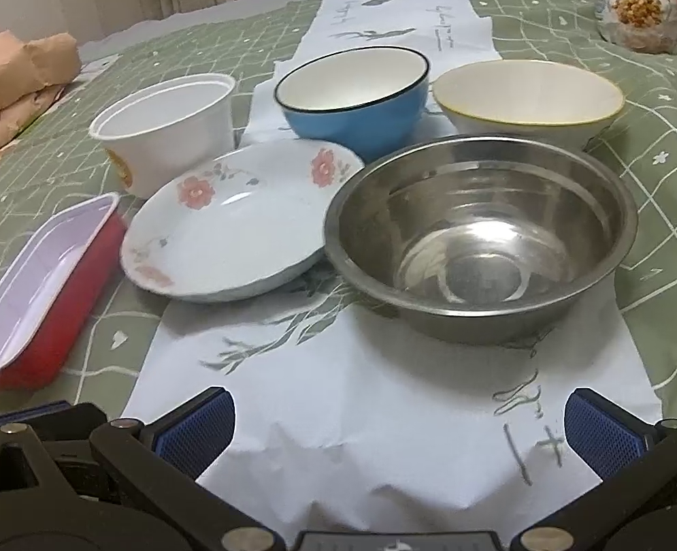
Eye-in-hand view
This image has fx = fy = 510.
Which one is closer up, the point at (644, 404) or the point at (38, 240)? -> the point at (644, 404)
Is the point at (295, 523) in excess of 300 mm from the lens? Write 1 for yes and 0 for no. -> 0
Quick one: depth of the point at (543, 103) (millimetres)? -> 401 mm
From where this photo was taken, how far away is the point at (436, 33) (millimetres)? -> 616 mm
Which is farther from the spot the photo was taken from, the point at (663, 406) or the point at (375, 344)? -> the point at (375, 344)
